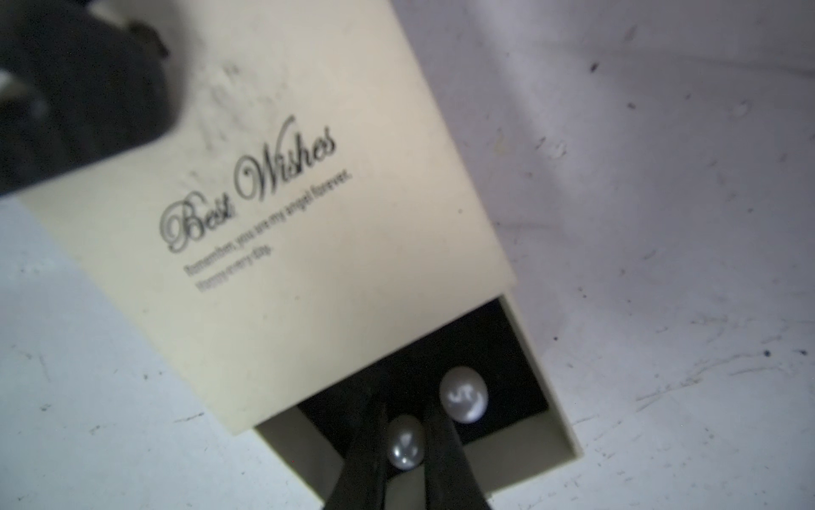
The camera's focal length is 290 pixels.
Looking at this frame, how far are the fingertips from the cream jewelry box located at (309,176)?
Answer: approx 77 millimetres
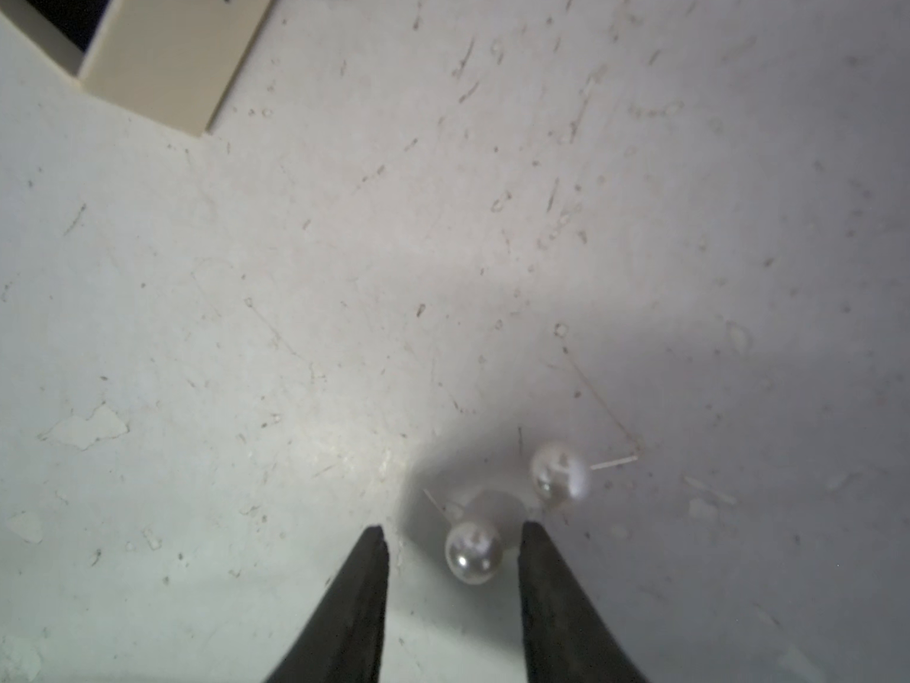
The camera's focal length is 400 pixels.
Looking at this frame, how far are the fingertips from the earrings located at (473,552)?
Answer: approx 7 millimetres
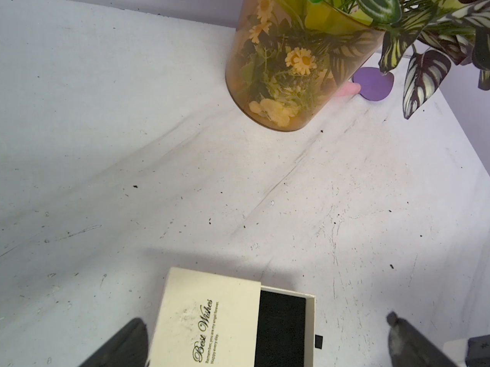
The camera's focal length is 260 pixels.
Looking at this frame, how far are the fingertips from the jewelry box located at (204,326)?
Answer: approx 129 millimetres
